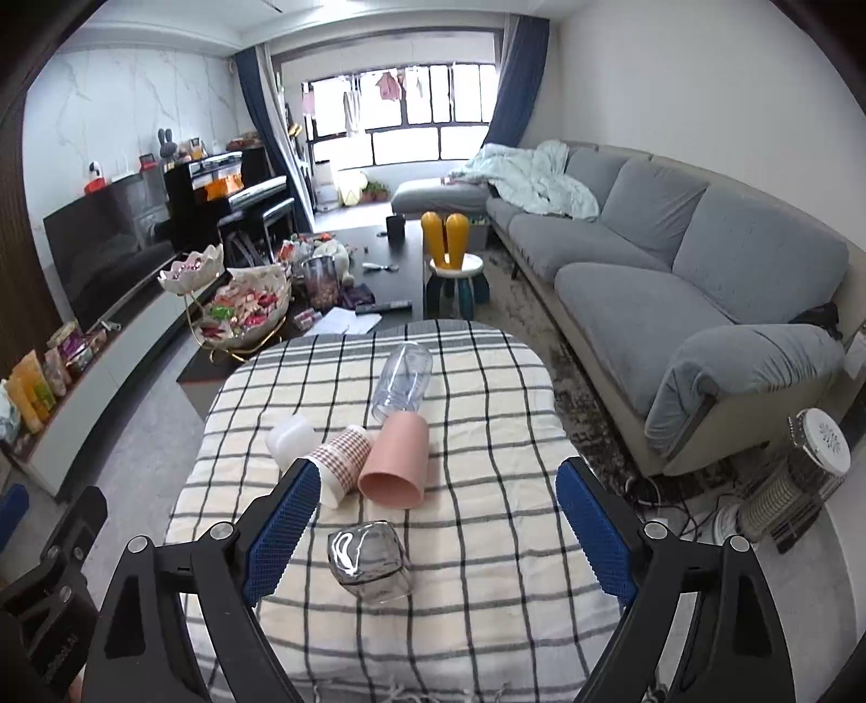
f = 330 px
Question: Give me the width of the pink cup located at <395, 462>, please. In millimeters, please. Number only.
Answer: 65

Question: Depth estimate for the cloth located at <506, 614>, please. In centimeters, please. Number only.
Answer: 26.4

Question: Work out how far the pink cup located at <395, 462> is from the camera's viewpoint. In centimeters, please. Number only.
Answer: 34.0

